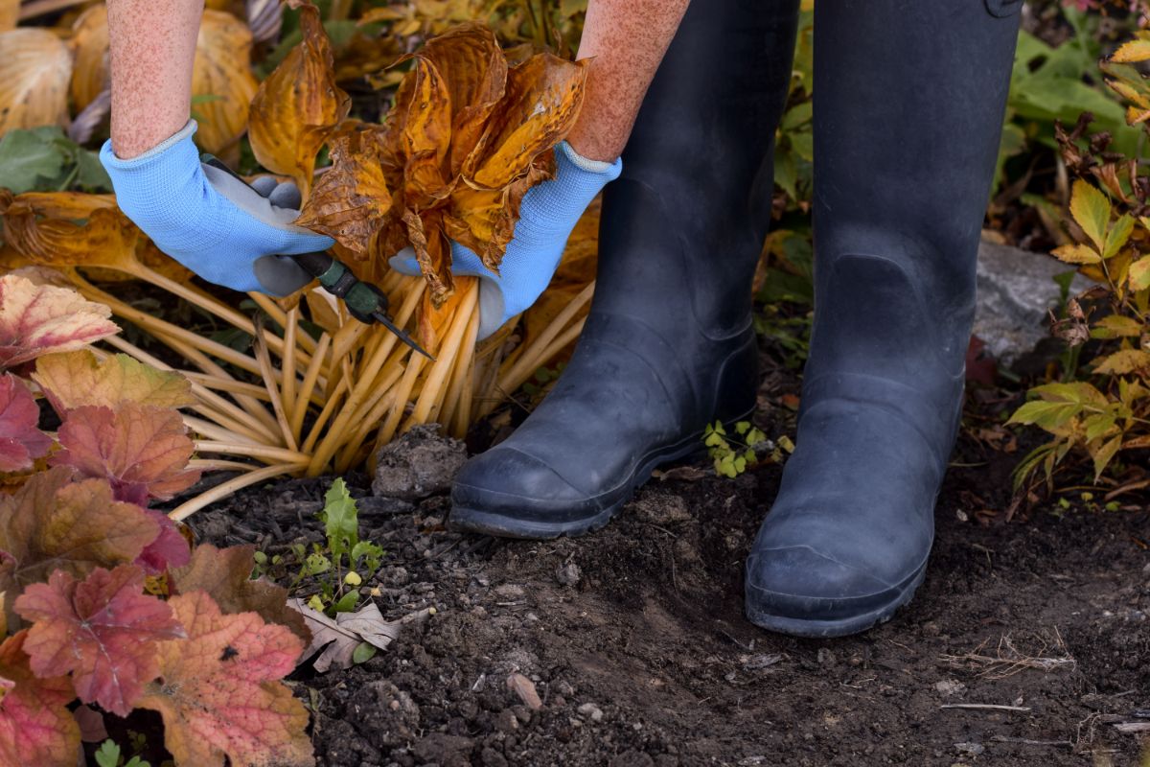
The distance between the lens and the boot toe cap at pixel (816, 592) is 113.8 centimetres.
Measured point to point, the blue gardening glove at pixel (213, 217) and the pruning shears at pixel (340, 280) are 10.1 centimetres apart.
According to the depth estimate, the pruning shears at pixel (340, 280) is 118.8 centimetres from the camera.
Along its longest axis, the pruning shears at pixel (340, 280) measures 20.6 centimetres.
